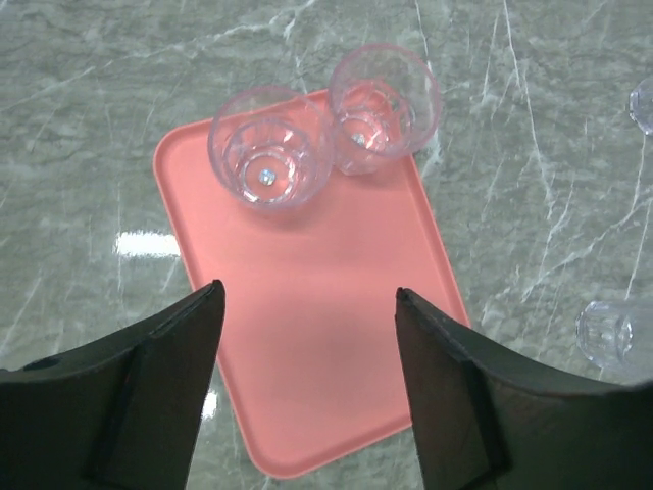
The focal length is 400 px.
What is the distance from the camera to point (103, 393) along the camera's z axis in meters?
0.071

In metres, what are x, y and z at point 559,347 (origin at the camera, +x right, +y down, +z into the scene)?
(0.234, 0.100, 0.395)

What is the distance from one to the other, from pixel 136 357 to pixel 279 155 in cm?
29.1

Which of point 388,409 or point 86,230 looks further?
point 388,409

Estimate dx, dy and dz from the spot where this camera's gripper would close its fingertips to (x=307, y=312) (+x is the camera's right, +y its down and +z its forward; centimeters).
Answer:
(-0.9, 3.9, 20.1)

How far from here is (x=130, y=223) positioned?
0.331 m

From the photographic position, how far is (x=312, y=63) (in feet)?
1.217

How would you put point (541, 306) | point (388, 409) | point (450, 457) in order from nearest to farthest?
1. point (450, 457)
2. point (388, 409)
3. point (541, 306)

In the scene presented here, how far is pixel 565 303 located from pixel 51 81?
0.515 meters

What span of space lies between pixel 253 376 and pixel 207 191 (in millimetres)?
162

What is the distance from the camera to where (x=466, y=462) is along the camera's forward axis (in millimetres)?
75

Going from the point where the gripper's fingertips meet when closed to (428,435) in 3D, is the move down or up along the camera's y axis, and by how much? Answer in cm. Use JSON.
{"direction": "down", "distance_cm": 3.1}

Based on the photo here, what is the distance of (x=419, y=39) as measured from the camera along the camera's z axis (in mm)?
393

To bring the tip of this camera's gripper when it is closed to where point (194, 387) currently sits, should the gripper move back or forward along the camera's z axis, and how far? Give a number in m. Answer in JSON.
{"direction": "back", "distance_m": 0.031}

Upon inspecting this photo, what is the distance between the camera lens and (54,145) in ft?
1.066

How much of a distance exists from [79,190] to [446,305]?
335 mm

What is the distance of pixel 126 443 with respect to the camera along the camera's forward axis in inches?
3.10

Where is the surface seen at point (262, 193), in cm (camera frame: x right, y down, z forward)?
(-5.4, -4.7, 35.0)

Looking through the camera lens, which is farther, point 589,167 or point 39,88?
point 589,167

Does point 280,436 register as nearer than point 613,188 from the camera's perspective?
Yes

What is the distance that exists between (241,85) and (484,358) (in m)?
0.340

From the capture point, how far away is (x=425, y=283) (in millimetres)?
370

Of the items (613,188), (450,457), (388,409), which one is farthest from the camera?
(613,188)

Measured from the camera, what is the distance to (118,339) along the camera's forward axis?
9.2 centimetres

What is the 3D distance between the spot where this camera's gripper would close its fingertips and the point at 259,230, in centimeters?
20.7

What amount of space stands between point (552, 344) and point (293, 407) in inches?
10.32

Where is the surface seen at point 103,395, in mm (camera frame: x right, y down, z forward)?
(-40, 27, 71)
